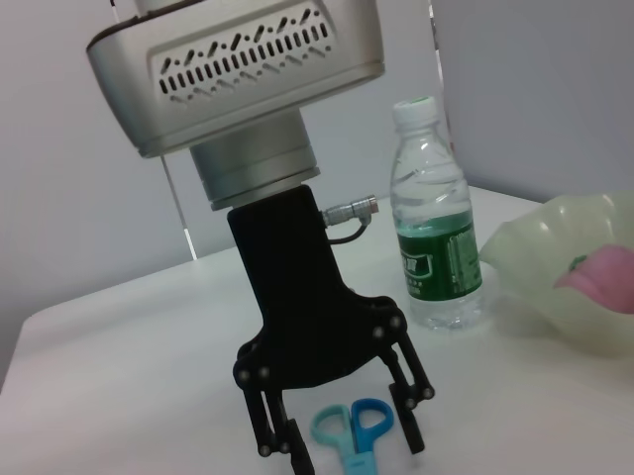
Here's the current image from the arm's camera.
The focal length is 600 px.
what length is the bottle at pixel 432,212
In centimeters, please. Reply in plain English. Physically, the bottle at pixel 432,212 is about 18 cm in length.
